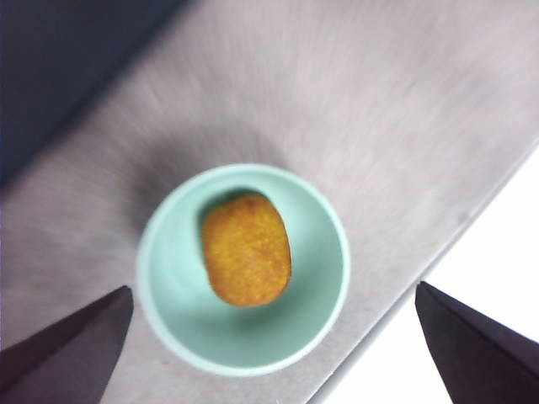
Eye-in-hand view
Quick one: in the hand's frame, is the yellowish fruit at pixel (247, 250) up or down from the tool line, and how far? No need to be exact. down by 4 cm
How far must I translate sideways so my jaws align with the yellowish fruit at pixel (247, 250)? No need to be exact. left by 2 cm
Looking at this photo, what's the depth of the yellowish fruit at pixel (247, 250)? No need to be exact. 23 cm
